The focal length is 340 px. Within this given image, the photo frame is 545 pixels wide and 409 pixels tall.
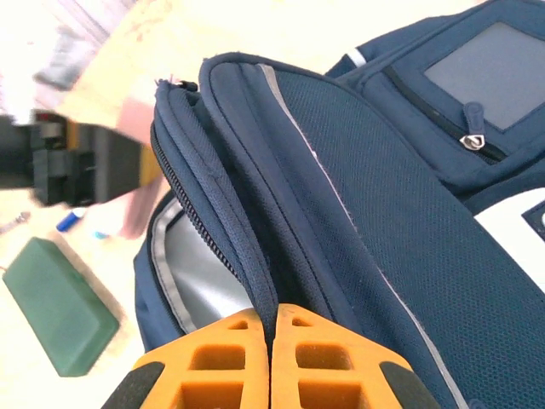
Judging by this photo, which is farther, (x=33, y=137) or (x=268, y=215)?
(x=33, y=137)

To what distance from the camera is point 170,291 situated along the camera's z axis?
0.708ft

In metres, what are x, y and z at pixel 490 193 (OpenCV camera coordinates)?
(0.147, -0.006, 0.222)

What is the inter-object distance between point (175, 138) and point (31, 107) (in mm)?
685

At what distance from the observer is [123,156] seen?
0.268m

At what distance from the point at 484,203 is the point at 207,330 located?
218 millimetres

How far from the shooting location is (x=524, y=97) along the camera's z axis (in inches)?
9.46

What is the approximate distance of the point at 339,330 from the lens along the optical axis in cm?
7.6

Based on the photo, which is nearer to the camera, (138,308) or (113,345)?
(138,308)

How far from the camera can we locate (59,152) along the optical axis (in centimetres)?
24.1

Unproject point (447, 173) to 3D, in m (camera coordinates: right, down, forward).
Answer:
(0.123, -0.020, 0.232)

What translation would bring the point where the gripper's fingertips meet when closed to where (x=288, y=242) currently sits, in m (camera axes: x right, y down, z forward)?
(0.005, -0.021, 0.018)

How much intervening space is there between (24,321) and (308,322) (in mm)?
492

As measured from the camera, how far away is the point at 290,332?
75 millimetres

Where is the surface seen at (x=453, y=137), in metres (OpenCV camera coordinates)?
(0.134, -0.048, 0.244)

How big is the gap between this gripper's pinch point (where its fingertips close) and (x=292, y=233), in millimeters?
32

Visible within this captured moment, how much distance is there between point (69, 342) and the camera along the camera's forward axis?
1.162ft

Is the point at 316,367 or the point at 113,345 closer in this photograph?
the point at 316,367

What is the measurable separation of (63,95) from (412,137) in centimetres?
66.9

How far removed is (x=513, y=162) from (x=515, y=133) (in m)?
0.024

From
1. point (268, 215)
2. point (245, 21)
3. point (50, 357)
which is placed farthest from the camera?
point (245, 21)

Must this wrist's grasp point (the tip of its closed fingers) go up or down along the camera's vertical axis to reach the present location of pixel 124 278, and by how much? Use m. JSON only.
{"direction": "down", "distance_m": 0.055}

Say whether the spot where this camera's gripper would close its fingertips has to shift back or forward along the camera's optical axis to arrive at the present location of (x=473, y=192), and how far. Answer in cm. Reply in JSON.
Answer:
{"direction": "forward", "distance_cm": 13.5}

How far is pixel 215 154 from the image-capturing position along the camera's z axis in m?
0.101

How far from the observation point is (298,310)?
88 mm

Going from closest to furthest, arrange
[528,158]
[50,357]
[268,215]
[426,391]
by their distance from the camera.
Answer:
1. [426,391]
2. [268,215]
3. [528,158]
4. [50,357]

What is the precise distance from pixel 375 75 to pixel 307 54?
0.530ft
